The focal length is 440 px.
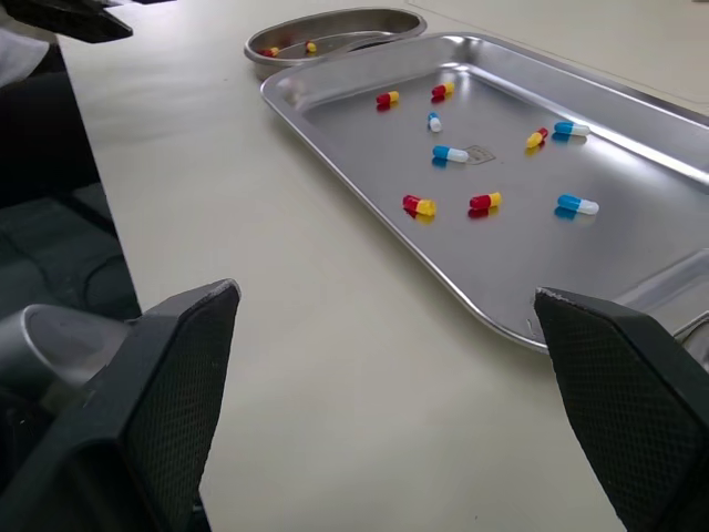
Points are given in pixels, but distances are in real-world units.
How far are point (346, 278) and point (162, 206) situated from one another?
0.134 metres

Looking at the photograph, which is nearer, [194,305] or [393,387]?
[194,305]

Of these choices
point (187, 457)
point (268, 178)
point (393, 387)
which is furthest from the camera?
point (268, 178)

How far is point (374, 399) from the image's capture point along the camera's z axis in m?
0.167

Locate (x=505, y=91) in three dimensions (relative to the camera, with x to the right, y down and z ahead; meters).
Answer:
(0.123, -0.146, 0.346)

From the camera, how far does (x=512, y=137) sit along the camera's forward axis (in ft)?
0.961

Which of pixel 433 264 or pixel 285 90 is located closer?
pixel 433 264

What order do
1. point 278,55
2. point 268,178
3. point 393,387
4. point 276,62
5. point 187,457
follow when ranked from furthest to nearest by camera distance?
1. point 278,55
2. point 276,62
3. point 268,178
4. point 393,387
5. point 187,457

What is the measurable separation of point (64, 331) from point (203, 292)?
14.08 inches

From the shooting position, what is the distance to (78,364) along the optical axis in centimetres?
34.7

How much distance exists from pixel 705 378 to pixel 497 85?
0.344 metres

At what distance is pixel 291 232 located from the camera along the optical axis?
0.783ft

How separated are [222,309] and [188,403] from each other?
0.077 ft

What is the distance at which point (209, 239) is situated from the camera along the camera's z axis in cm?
23.9

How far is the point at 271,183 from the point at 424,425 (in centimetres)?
18.1

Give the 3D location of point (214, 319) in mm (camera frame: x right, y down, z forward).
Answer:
(-28, 10, 85)

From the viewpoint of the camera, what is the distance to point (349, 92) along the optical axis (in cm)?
35.6

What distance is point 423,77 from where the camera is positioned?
377 mm

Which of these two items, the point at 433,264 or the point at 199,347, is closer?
the point at 199,347

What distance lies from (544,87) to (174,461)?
1.157 feet

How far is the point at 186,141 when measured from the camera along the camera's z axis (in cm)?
32.3

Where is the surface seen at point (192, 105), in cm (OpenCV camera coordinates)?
(-14.1, -14.3, 36.9)

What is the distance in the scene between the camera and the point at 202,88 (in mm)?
395
